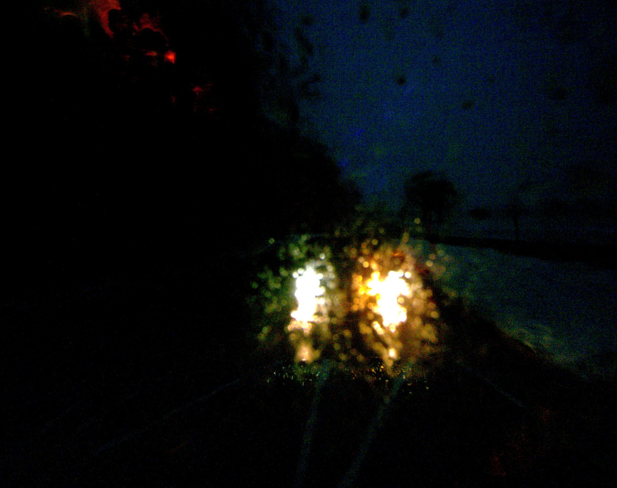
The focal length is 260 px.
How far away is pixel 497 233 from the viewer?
22.5 metres

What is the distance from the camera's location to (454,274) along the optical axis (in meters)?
6.79

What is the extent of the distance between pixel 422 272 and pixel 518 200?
163 inches

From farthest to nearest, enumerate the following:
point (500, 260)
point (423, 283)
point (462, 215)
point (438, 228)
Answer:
1. point (438, 228)
2. point (462, 215)
3. point (500, 260)
4. point (423, 283)

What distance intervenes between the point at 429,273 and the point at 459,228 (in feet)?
84.4

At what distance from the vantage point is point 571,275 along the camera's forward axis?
5691mm

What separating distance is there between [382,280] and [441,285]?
10.1 ft

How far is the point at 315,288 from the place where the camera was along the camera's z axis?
3.86 meters

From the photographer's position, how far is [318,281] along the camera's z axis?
4028mm

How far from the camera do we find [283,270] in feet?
32.7

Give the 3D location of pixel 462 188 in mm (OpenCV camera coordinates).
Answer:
(15378, -5473, 24320)

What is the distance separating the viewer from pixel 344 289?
3700mm

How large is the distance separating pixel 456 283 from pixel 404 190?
1959 inches

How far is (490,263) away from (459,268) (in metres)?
1.19

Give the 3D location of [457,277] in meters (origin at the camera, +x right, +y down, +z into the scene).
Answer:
(3.97, 0.91, 6.61)

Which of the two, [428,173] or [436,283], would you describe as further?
[428,173]

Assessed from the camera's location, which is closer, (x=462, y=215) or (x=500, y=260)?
(x=500, y=260)

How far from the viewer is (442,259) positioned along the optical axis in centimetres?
925

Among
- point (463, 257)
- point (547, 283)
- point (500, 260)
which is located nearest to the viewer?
point (547, 283)

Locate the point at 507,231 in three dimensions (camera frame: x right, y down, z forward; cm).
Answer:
(1784, -112, 2172)

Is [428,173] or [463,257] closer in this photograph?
[463,257]

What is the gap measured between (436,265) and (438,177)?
4407 cm

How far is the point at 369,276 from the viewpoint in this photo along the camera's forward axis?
3989 millimetres
